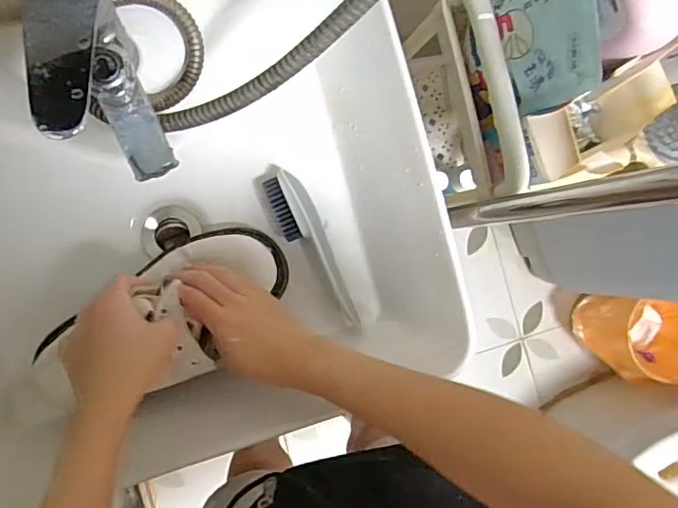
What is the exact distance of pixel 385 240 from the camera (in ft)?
1.760

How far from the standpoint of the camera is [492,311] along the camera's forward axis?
1332 millimetres

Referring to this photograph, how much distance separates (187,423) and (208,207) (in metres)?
0.209

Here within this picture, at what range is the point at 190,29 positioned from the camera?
0.426 m

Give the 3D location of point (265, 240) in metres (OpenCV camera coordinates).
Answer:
(-0.071, -0.013, 0.529)

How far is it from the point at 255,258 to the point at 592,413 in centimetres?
107.3

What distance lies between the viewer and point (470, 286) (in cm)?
132.7

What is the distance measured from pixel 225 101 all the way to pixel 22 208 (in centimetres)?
25.2

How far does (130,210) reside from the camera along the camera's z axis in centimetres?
53.8

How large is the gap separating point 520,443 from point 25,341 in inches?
16.75

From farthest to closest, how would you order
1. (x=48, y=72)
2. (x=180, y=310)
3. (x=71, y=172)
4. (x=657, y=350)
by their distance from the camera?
1. (x=657, y=350)
2. (x=71, y=172)
3. (x=180, y=310)
4. (x=48, y=72)

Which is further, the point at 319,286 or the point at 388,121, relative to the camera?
the point at 319,286

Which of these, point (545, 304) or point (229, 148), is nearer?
point (229, 148)

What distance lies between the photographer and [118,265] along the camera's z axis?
0.539 m

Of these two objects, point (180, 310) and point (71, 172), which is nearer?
point (180, 310)

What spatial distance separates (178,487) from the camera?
3.860 ft

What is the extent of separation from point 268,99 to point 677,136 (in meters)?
0.362

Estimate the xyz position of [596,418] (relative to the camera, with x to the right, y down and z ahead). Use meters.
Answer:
(0.572, 0.366, 1.286)

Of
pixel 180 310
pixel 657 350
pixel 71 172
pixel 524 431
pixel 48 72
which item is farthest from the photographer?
pixel 657 350

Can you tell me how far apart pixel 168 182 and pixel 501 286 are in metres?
0.953

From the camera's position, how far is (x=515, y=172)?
17.24 inches

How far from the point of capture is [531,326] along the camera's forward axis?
4.358 ft

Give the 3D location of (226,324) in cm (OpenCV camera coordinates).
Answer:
(-9.3, 5.7, 45.4)
